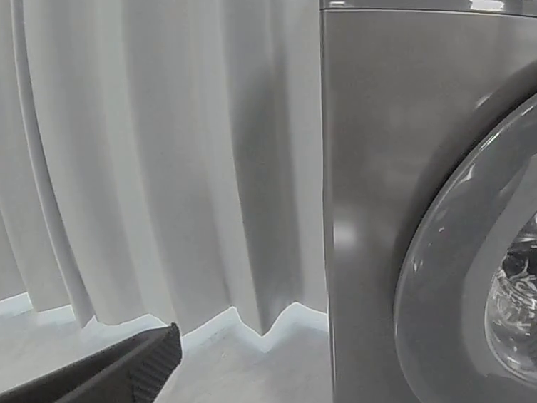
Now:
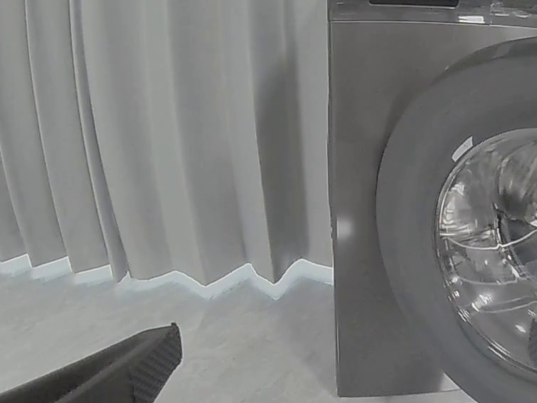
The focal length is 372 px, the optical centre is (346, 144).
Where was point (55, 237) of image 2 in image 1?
[13, 271]
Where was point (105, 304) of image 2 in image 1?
[68, 353]
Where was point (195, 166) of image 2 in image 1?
[161, 199]
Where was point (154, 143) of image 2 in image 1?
[113, 168]
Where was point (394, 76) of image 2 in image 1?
[431, 104]
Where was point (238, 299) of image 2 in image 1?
[220, 353]
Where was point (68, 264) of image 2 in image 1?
[29, 301]
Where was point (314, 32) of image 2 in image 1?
[309, 30]
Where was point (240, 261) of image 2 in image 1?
[222, 304]
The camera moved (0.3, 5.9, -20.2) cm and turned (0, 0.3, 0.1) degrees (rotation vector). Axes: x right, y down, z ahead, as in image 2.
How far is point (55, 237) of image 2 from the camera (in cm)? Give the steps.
In image 1: (13, 271)
Lens distortion: too large to triangulate
Depth ≈ 101.0 cm
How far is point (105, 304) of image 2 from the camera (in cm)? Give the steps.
In image 1: (68, 353)
Lens distortion: too large to triangulate
Depth ≈ 92.1 cm
